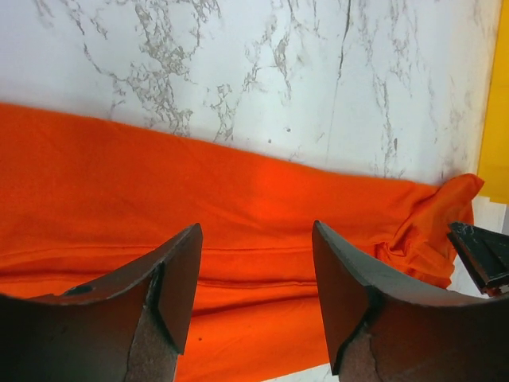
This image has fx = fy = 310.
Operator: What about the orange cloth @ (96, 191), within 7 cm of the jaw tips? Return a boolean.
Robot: false
